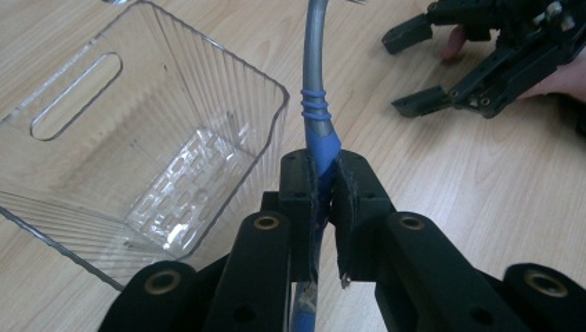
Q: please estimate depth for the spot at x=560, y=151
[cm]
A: 25.7 centimetres
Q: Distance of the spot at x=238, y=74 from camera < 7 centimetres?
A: No
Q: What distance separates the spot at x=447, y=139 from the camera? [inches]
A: 10.1 inches
